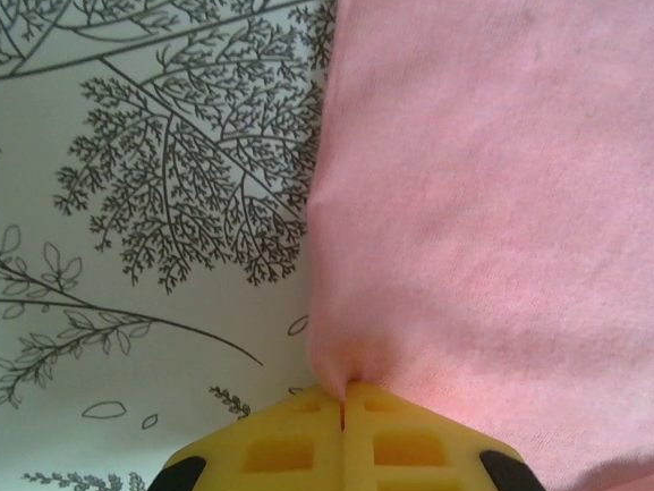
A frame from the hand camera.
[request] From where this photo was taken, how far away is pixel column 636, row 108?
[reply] 3.4 inches.
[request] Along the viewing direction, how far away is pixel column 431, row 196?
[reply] 3.4 inches.
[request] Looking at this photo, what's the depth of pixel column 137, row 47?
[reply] 3.0 inches.
